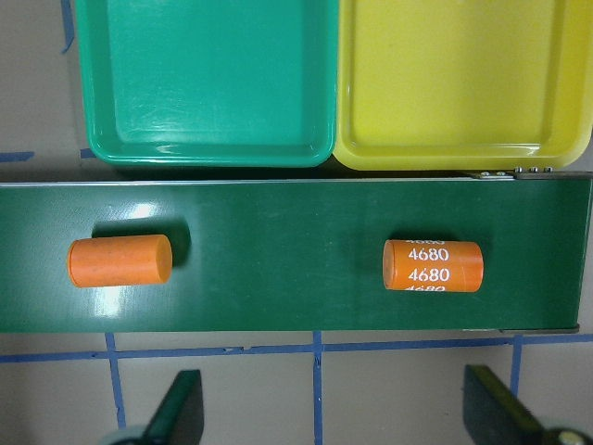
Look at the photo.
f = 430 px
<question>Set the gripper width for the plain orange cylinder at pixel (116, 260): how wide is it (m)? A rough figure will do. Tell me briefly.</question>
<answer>The width of the plain orange cylinder at pixel (116, 260) is 0.04 m.</answer>
